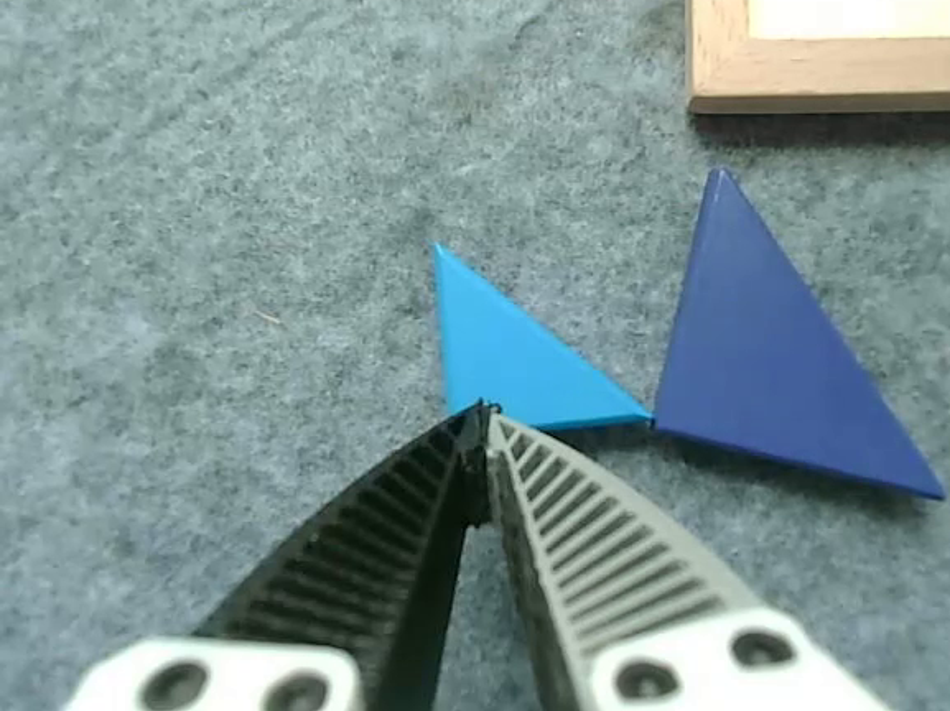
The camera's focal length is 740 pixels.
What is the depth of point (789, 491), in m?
0.13
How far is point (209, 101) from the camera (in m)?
0.14
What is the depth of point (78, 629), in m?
0.14
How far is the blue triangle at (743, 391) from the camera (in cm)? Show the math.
Real size ≈ 3.0 cm
Edges: (681, 434), (835, 329)
Size in pixels = √((835 − 681)² + (434 − 329)²) = 186 px
Distance from the camera = focal length × real size ÷ size in pixels = 740 × 3.0 ÷ 186 = 11.9 cm
